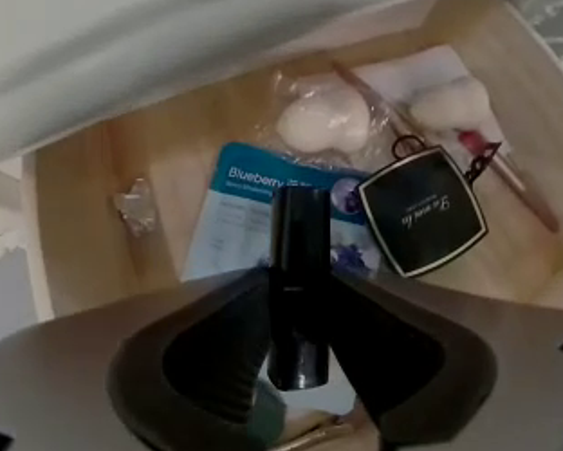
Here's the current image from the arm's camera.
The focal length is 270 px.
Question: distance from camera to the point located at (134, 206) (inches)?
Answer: 7.0

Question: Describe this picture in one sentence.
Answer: A gripper holds a shiny black tube over an open drawer containing a blueberry packet, a black item with light lettering and other small things.

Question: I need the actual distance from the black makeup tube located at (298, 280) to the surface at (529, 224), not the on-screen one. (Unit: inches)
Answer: 7.1

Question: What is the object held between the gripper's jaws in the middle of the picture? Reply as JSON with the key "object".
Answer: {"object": "shiny black cylindrical tube"}

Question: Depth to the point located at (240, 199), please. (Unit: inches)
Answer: 6.8

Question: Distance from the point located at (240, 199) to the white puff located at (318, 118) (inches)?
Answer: 2.7

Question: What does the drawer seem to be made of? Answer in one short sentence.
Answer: It seems to be made of light wood.

